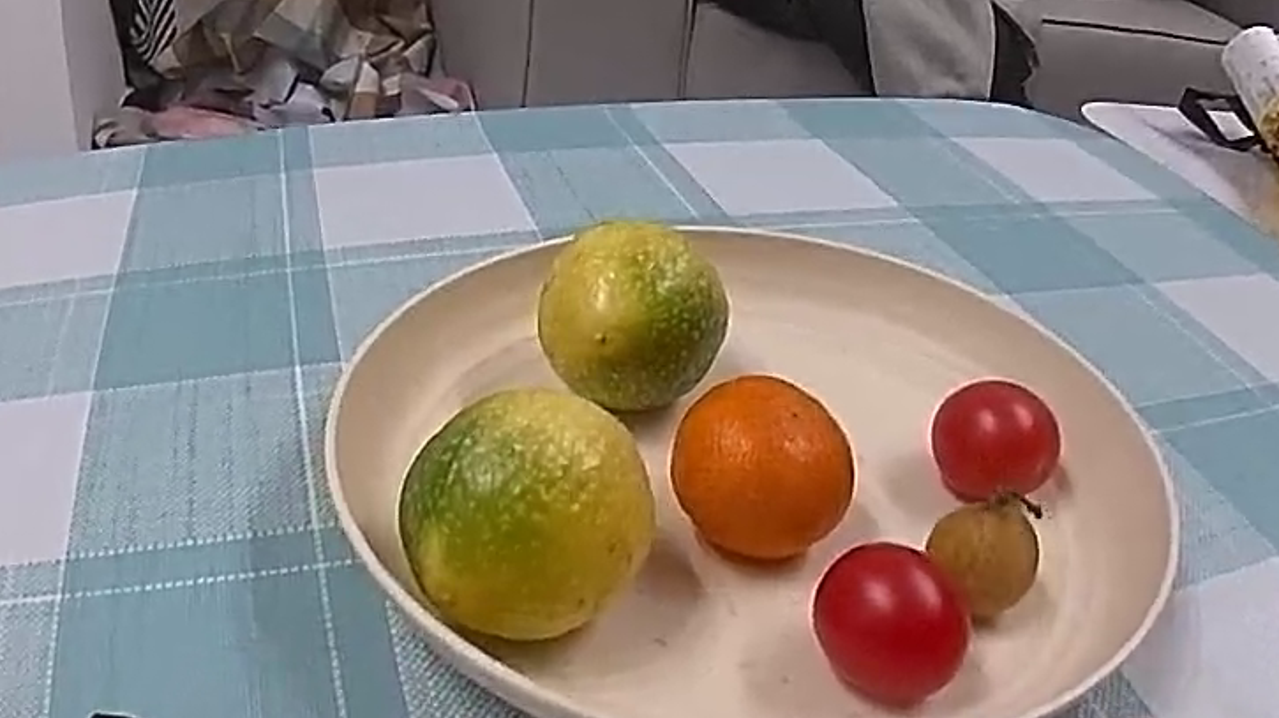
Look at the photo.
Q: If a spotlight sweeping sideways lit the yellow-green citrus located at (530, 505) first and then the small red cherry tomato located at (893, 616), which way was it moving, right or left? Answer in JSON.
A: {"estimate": "right"}
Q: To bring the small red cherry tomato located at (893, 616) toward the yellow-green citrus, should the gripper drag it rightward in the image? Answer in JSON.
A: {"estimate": "no"}
